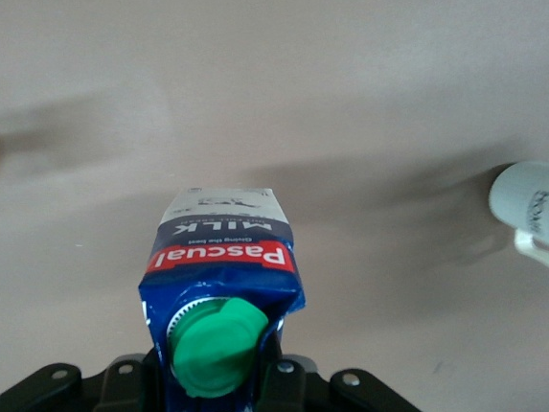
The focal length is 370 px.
(1) narrower than 0.04 m, the green cap? Write 1 for yes and 0 for no.
Solution: 1
(2) Which sits in front relative to the camera, the cup or the green cap?
Solution: green cap
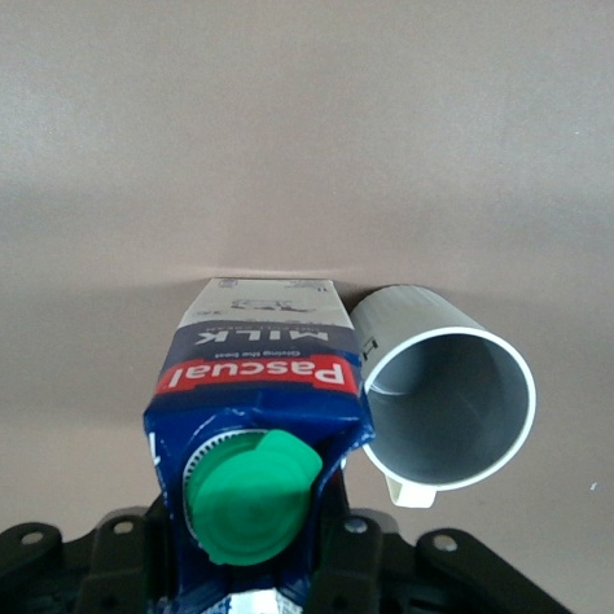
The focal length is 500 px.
(3) Which sits in front relative to the camera, the cup or the green cap?
Solution: green cap
